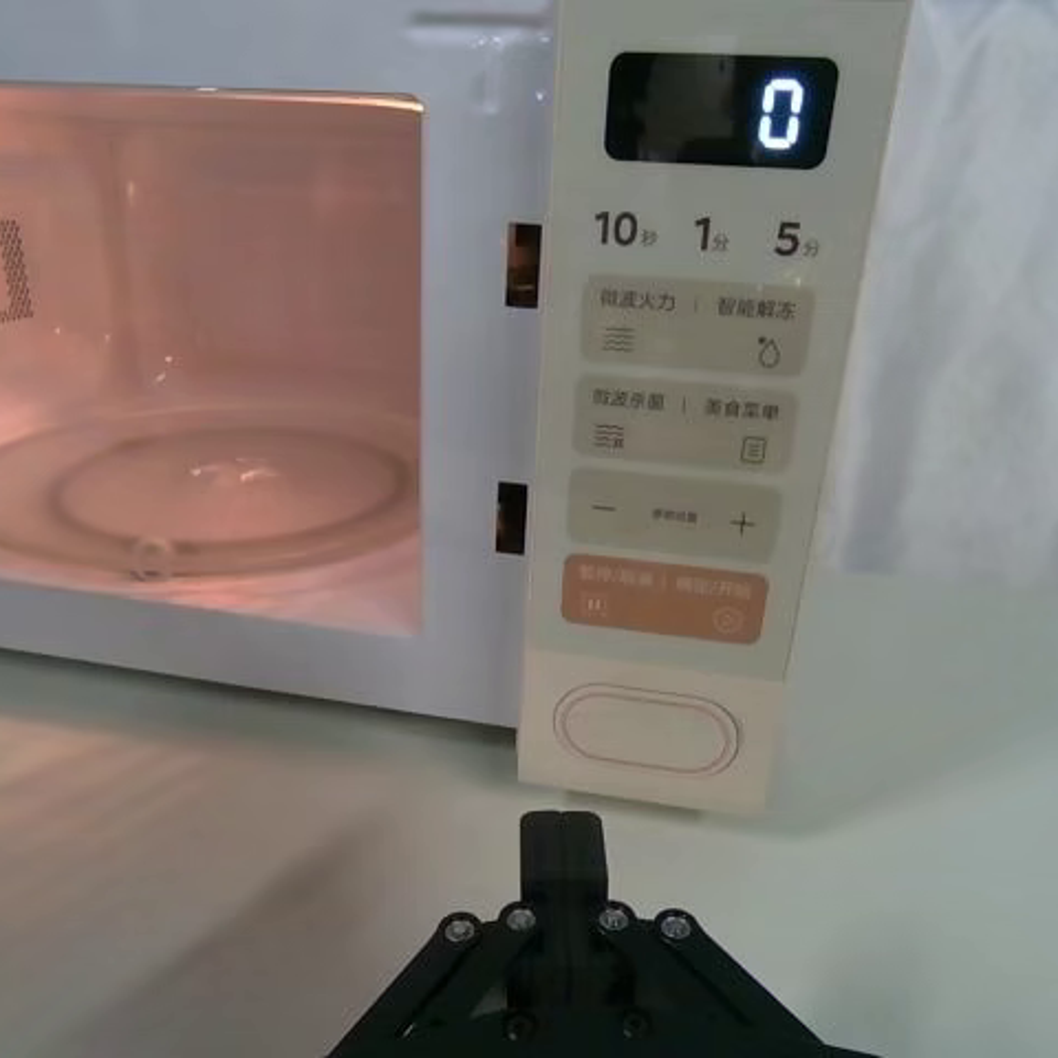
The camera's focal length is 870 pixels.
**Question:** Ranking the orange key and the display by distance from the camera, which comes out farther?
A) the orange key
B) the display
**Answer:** A

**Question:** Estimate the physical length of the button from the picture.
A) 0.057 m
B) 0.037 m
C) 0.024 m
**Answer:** A

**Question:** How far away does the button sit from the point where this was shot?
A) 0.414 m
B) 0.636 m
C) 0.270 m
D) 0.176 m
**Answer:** C

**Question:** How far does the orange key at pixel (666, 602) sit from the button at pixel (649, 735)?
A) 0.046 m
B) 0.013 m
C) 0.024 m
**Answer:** A

